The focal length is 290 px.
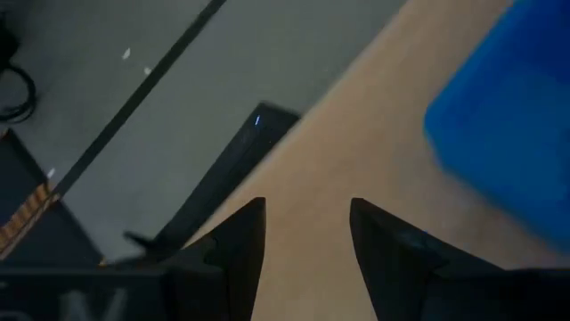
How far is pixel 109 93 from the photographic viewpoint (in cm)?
117.0

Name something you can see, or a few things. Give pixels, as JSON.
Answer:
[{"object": "blue basket", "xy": [508, 116]}, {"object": "plank", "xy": [356, 152]}]

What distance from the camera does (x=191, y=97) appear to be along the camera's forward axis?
109.7 centimetres

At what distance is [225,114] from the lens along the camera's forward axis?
1058 mm

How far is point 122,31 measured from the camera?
119.8 centimetres

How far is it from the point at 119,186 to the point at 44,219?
36.7 cm

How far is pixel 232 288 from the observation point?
0.061 m

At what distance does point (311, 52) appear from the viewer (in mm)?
1025

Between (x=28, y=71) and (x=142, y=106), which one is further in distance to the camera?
(x=28, y=71)

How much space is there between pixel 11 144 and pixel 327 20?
4.696ft

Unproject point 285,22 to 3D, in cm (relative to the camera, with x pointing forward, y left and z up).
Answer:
(106.0, 0.6, 51.8)

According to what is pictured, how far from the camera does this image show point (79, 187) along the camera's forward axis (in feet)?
3.759

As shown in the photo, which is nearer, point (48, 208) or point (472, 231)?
point (472, 231)

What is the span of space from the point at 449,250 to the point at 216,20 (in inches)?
49.14

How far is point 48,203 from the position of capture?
1.159 meters

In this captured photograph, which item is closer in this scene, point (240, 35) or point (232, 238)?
point (232, 238)

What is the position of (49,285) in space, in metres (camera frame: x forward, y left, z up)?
(0.033, 0.028, -0.014)

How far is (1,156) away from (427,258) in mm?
1744
